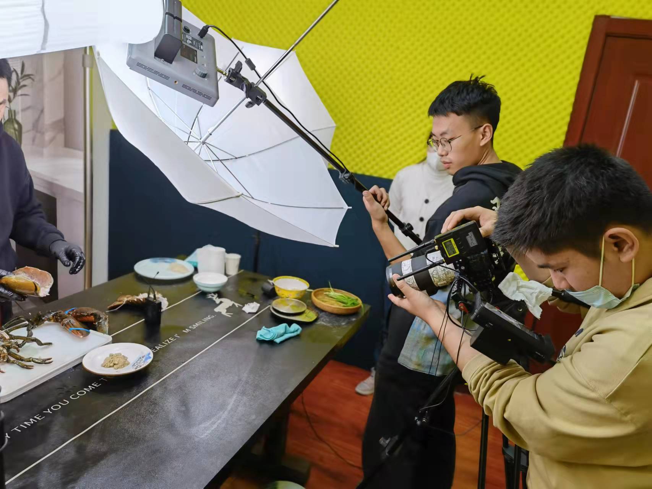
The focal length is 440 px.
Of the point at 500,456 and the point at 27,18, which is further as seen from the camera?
the point at 500,456

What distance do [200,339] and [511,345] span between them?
4.15 feet

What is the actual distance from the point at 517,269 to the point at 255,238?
73.3 inches

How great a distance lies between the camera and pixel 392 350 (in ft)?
5.97

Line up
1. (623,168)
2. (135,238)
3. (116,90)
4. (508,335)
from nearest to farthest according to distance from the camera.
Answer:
(623,168), (508,335), (116,90), (135,238)

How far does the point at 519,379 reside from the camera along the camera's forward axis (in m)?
1.02

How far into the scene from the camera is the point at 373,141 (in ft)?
10.6

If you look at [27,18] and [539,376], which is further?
[539,376]

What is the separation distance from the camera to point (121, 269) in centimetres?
432

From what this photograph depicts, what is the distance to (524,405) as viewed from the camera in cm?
93

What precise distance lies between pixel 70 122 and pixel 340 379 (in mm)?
2825

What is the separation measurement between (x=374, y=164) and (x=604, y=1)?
1648 millimetres

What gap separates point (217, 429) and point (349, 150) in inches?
94.5

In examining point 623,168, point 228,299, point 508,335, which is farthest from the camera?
point 228,299

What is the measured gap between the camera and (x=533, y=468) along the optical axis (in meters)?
1.09

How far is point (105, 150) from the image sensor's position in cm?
397

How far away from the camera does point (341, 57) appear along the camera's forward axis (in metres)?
3.21

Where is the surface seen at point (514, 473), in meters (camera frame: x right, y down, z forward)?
(0.59, 0.71, 1.38)

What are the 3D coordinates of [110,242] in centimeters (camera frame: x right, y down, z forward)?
(-209, -1, 430)

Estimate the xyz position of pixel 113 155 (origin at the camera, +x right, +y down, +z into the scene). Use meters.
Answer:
(-1.92, -0.80, 4.00)

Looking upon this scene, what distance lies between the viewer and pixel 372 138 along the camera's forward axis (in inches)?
128

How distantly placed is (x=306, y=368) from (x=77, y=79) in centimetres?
297

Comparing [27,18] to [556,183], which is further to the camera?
[556,183]
